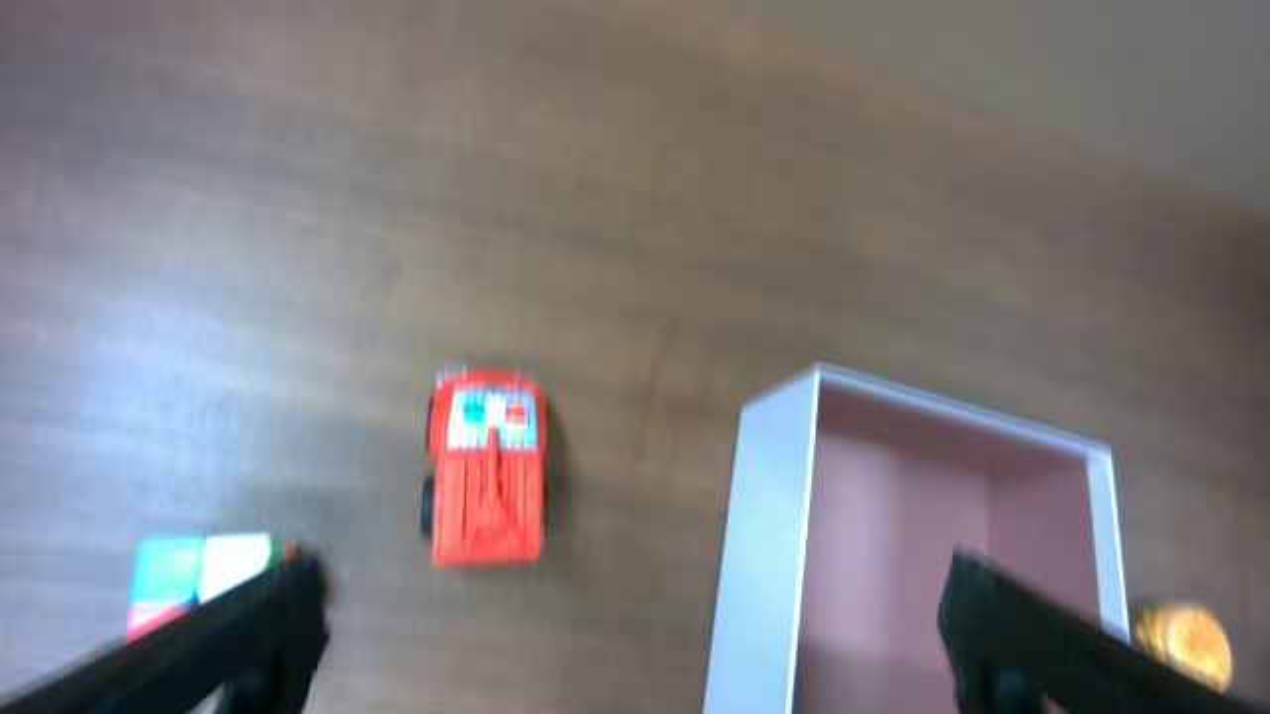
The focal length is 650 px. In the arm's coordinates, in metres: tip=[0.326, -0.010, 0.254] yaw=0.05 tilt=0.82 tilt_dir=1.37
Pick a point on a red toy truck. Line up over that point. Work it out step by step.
Red toy truck: pixel (487, 423)
Going straight down, the gripper lands at: (499, 577)
Offset right in the picture ~ -0.016 m
Offset up in the picture ~ 0.067 m
Picture right, in the arm's axes = (cos(yaw), sin(yaw)) = (cos(0.05), sin(0.05)) = (0.999, 0.050)
Picture up, in the arm's axes = (-sin(yaw), cos(yaw)) = (-0.050, 0.999)
Move = offset right * picture right + offset up * picture up = -0.016 * (0.999, 0.050) + 0.067 * (-0.050, 0.999) = (-0.019, 0.066) m
Target = tip + move = (0.326, -0.010) + (-0.019, 0.066) = (0.307, 0.056) m
Length of the move = sqrt((-0.019)**2 + 0.066**2) = 0.069 m
Lined up before the move (within 0.02 m)? 0.069 >= 0.02, so no
